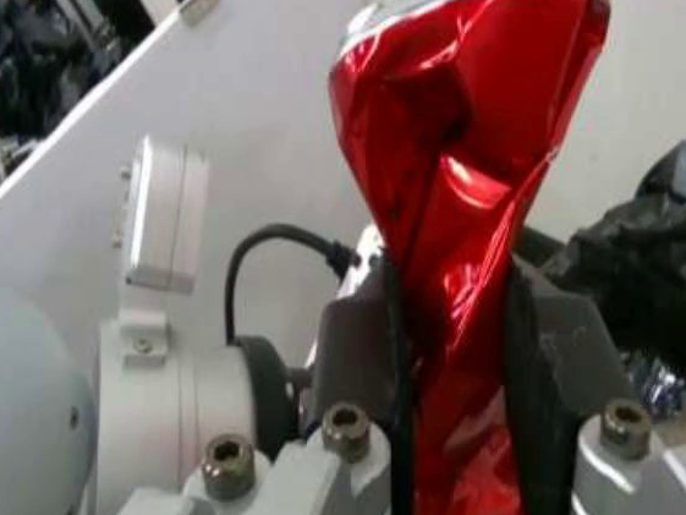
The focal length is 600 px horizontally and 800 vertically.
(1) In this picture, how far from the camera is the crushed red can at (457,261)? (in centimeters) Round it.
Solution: Approximately 10 cm.
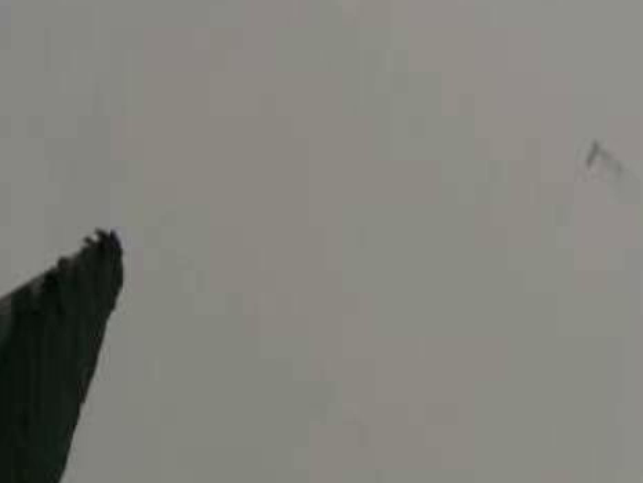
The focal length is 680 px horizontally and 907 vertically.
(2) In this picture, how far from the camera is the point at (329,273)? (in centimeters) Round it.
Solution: Approximately 36 cm.
